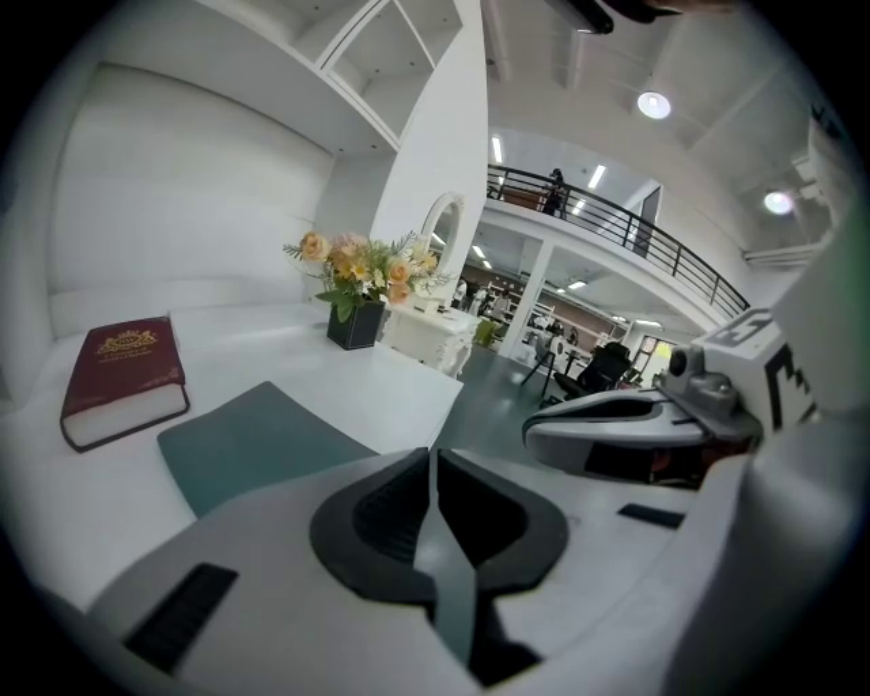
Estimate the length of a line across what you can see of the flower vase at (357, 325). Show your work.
Actual span ~ 12.5 cm
Opposite edges: (328, 329), (380, 323)
Span in the image = sqrt((380 - 328)**2 + (329 - 323)**2) = 52 px
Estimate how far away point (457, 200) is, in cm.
126.8
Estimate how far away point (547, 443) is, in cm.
10.4
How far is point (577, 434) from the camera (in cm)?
9.2
